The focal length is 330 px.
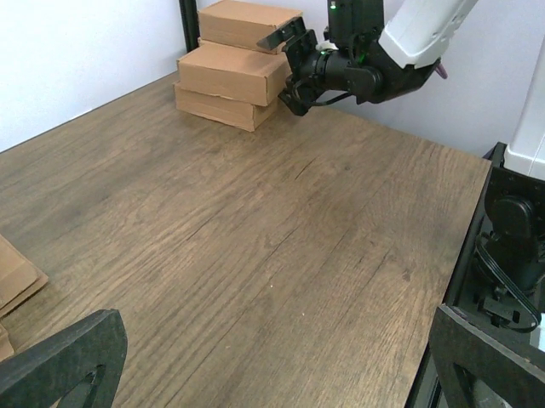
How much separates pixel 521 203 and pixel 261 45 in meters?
0.419

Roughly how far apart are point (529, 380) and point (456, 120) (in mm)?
657

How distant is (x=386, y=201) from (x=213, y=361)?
1.051 feet

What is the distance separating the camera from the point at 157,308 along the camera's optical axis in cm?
36.4

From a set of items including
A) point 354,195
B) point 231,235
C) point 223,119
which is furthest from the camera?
point 223,119

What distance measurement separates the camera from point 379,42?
0.379 metres

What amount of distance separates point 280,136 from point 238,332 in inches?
14.64

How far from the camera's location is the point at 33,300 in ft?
1.208

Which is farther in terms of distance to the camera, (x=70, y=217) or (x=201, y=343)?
(x=70, y=217)

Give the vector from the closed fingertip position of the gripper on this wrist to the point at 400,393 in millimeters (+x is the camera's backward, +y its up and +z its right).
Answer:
(-211, -138, 115)

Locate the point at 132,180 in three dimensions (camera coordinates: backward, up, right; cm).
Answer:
(-51.7, 4.1, -22.3)

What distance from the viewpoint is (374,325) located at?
0.353 meters

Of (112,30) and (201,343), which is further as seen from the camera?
(112,30)

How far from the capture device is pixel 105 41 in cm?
67.4

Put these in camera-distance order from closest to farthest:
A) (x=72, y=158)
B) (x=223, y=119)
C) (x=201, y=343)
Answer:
(x=201, y=343) → (x=72, y=158) → (x=223, y=119)

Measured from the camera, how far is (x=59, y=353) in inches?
2.66

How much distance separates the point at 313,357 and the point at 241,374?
7.2cm

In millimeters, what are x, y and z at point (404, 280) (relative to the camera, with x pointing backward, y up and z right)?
(-393, -88, 153)

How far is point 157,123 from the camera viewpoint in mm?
639

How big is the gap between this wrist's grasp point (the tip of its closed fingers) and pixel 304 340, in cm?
26.8

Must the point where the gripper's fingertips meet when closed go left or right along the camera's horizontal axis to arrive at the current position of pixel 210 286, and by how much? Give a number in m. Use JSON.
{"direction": "left", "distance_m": 0.076}

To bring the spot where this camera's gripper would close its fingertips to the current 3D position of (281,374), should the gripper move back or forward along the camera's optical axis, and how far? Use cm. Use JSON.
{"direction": "forward", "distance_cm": 22.2}

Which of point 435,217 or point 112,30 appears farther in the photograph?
point 112,30

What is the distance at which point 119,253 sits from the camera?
0.416 m

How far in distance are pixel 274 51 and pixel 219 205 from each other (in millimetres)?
320

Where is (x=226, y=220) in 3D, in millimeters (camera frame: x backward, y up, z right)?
(-459, -19, -67)

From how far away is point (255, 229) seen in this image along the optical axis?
1.466ft
